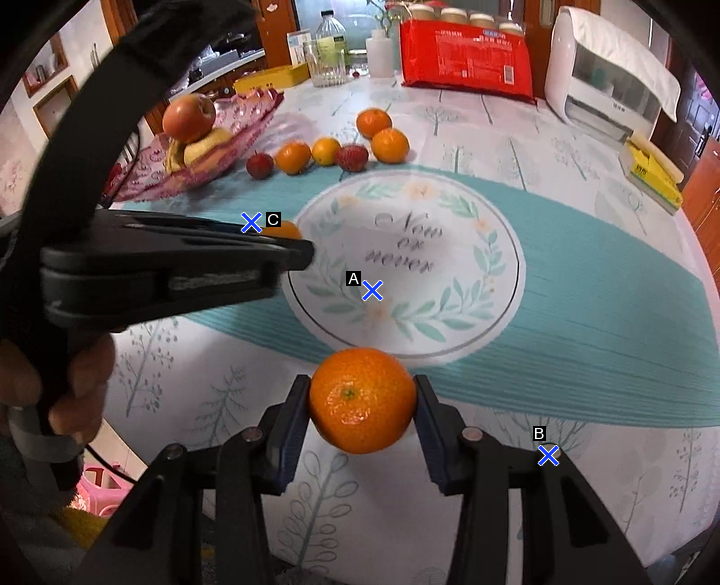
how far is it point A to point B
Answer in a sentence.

The straight-line distance between point A and point B is 0.156 metres.

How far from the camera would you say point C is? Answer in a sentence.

Point C lies at roughly 0.245 metres from the camera.

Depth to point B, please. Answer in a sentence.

The distance between the camera and point B comes out to 0.061 metres.

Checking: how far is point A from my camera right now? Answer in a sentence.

By my estimate, point A is 0.197 metres from the camera.

